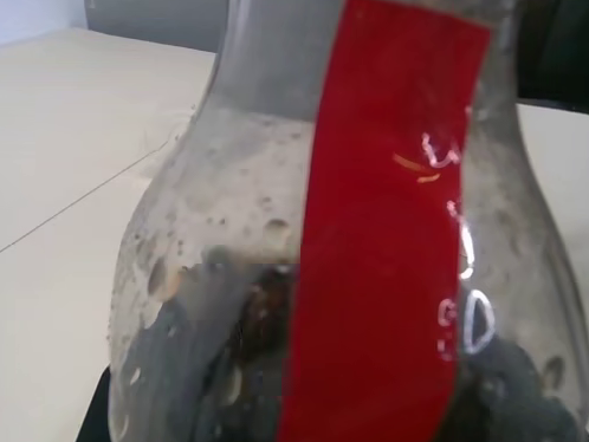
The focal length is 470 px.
**the depth at the bottle near column 358, row 236? Give it in mm. Number only.**
85

**Using depth, how far is the surface at column 49, row 332 from the surface at column 426, row 318? Give it in mm. Number only.**
242

**Relative to the camera, is the surface at column 440, row 420 nearer than the surface at column 49, row 332? (Y/N)**
Y

